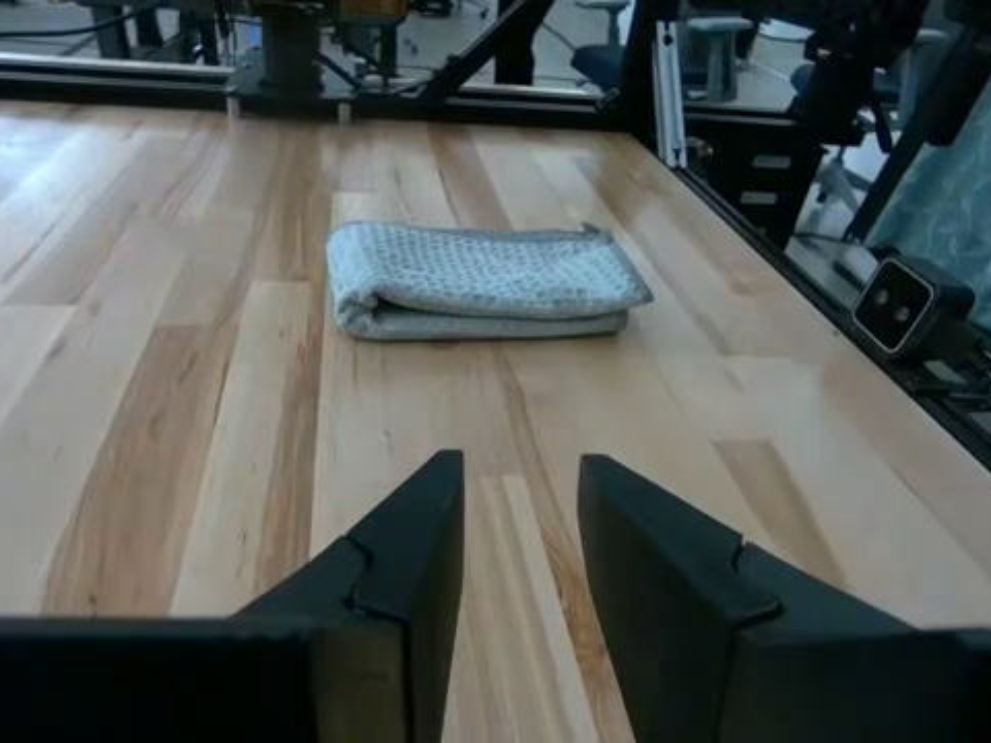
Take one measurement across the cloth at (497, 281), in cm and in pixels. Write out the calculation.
Real size ≈ 19.0 cm
Endpoints: (331, 281), (643, 281)
Apparent size = 643 - 331 = 312 px
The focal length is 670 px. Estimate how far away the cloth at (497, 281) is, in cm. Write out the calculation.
Depth = focal length · real size / apparent size = 670 · 19.0 / 312 = 40.8 cm
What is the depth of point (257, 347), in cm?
37.0
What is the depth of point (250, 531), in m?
0.26
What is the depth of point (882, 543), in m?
0.30
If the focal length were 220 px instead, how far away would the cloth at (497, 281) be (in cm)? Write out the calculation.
Depth = focal length · real size / apparent size = 220 · 19.0 / 312 = 13.4 cm
